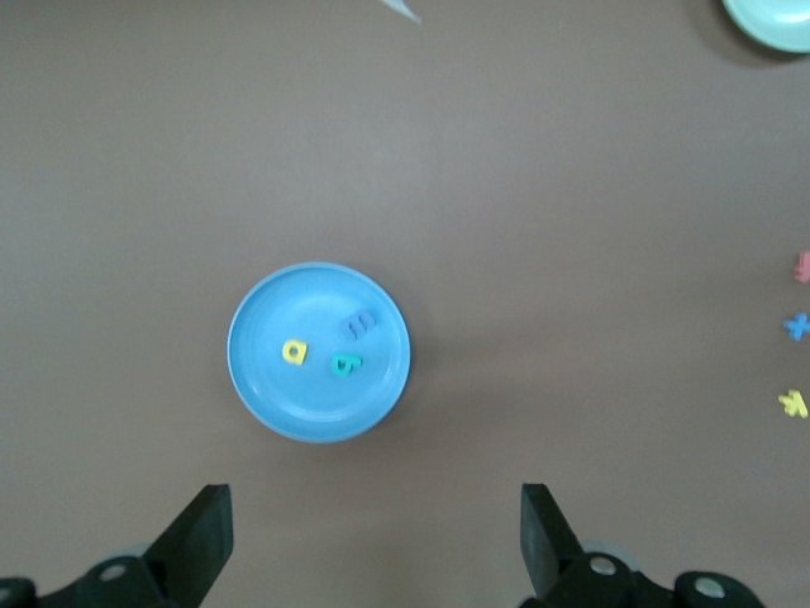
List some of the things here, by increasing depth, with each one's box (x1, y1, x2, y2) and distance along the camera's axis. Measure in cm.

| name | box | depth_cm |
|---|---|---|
| yellow letter | [282, 339, 308, 365] | 55.1 |
| blue plate | [228, 262, 410, 442] | 55.3 |

